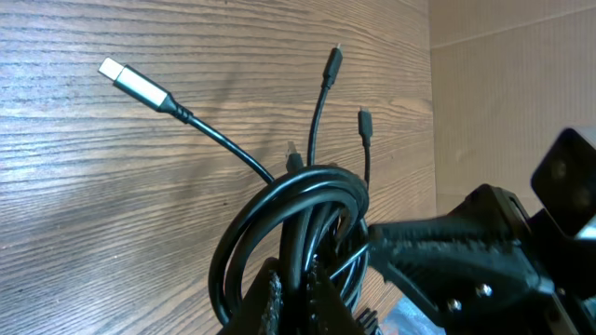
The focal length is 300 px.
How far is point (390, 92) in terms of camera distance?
601mm

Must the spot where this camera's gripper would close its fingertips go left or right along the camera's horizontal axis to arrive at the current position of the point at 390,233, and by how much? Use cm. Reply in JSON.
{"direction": "right", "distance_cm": 4.9}

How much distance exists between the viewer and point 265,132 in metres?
0.351

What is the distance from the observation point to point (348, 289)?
0.142m

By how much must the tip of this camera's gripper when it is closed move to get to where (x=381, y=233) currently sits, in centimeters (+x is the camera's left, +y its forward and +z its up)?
(-4.4, 6.1, 0.0)

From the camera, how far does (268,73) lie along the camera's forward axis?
13.88 inches

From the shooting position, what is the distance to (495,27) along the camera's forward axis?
682mm

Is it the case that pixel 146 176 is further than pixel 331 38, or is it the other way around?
pixel 331 38

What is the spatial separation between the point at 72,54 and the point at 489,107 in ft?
2.609

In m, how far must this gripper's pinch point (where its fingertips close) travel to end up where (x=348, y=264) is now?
0.057

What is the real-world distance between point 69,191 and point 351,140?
37.9cm

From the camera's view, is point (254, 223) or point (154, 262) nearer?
point (254, 223)

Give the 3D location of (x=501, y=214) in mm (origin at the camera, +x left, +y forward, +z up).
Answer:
(-118, 175, -27)

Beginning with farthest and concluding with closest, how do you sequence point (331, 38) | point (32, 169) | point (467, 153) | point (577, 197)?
point (467, 153)
point (331, 38)
point (32, 169)
point (577, 197)

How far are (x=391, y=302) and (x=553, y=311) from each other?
52.5cm

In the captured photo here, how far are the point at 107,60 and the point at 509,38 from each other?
78.6 cm

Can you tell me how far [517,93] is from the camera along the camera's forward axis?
2.212ft

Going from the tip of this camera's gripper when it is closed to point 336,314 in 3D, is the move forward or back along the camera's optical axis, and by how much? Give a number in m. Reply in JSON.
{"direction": "back", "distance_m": 0.035}

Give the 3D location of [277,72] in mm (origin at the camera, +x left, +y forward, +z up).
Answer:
(26, 363, 115)

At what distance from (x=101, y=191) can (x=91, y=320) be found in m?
0.097

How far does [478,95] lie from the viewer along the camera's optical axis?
72.4 cm

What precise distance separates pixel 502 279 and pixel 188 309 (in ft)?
0.842

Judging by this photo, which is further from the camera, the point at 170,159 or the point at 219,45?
the point at 219,45

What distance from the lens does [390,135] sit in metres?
0.600

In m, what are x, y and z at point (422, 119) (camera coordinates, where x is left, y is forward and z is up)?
(-0.300, 0.733, 0.118)

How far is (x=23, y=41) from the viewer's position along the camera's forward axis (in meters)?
0.193

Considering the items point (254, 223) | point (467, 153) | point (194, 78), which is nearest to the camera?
point (254, 223)
